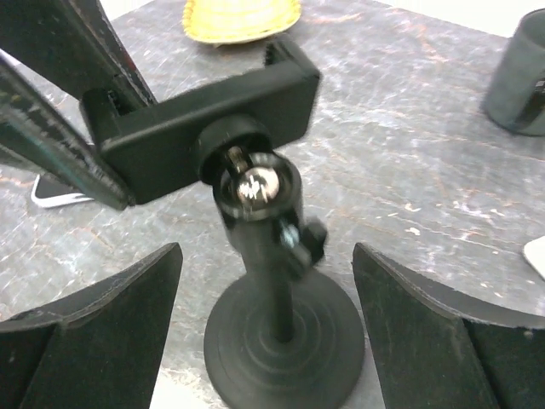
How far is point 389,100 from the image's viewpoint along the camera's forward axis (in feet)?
1.262

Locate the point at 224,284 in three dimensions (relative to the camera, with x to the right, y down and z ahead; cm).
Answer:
(-3.8, 6.4, 26.9)

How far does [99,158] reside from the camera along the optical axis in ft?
0.297

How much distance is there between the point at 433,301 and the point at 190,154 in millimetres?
80

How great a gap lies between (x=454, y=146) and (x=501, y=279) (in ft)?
0.470

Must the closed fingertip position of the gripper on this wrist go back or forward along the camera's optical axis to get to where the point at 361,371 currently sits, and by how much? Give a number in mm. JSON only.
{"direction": "forward", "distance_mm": 75}

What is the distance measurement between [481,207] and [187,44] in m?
0.447

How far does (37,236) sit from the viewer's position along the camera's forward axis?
12.30 inches

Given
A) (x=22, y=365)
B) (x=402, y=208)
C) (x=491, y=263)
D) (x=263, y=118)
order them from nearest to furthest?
(x=22, y=365), (x=263, y=118), (x=491, y=263), (x=402, y=208)

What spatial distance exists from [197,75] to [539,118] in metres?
0.389

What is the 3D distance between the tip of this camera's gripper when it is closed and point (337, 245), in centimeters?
14.5

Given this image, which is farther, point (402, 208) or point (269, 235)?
point (402, 208)

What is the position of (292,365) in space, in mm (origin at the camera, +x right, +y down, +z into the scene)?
(14, 106, 220)

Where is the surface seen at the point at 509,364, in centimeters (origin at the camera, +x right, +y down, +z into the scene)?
(3.9, 2.6, 5.4)

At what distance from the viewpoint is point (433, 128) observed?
0.354 meters

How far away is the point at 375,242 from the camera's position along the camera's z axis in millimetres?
280

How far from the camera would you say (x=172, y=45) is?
1.647ft

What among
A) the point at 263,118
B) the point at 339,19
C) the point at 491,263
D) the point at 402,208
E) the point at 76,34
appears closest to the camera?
the point at 76,34

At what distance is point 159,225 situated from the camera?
308 mm

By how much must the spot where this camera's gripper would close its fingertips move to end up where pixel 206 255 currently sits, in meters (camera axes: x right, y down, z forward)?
(-0.053, 0.022, 0.137)

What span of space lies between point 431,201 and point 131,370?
11.00 inches

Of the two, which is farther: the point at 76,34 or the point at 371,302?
the point at 371,302

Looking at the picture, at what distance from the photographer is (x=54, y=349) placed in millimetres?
63

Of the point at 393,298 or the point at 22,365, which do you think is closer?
the point at 22,365

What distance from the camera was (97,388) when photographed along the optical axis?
78 mm

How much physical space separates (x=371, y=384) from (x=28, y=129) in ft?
0.763

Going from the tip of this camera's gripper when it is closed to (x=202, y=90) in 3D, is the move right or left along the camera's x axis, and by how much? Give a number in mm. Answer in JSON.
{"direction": "left", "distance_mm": 19}
